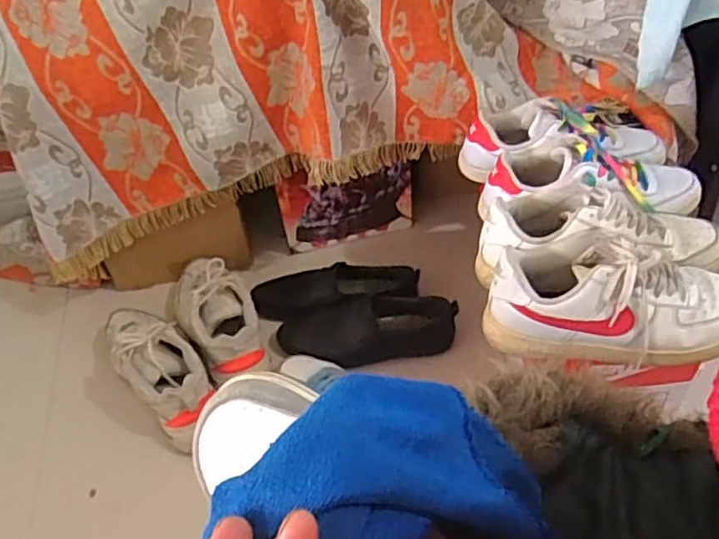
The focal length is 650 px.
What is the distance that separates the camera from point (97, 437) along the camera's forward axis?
837 millimetres

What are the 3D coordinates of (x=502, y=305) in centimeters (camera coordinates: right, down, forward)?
(13.8, 3.4, 62.6)

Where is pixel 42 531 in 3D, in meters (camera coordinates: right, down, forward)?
(-0.366, 0.302, 0.764)

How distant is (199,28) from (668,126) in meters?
0.582

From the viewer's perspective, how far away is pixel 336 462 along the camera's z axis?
243 mm

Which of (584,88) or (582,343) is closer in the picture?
(582,343)

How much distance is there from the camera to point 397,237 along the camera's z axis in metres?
1.042

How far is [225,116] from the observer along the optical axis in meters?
0.808

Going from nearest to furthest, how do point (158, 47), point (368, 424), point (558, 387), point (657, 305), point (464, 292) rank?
point (368, 424) → point (558, 387) → point (657, 305) → point (158, 47) → point (464, 292)

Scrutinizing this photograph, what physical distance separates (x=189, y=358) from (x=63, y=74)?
36.6 cm

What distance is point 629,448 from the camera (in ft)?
1.163

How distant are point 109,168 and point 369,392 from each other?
674mm

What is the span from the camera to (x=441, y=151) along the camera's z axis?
0.892 metres

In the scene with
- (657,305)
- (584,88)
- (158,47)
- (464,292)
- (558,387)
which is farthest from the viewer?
(464,292)

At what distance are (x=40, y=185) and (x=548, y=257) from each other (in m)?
0.615

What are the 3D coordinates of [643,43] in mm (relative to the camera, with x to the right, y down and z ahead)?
(326, -260, 741)

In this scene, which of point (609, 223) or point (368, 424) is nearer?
point (368, 424)

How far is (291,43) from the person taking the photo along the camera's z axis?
75.6 cm

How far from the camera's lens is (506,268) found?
24.24 inches

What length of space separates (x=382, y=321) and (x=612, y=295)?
0.371 metres

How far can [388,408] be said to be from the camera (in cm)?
27.5

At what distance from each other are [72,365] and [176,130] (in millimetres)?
352

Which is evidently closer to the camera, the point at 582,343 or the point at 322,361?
the point at 582,343
